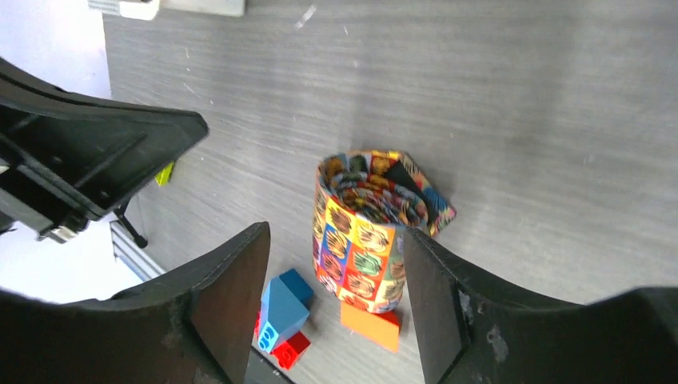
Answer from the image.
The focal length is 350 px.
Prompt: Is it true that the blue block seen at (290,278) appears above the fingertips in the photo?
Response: No.

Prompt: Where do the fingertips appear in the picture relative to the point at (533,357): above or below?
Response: In the picture, the fingertips are above the point at (533,357).

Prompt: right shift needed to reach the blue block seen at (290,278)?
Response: No

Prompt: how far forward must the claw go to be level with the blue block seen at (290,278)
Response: Close to 6.7 cm.

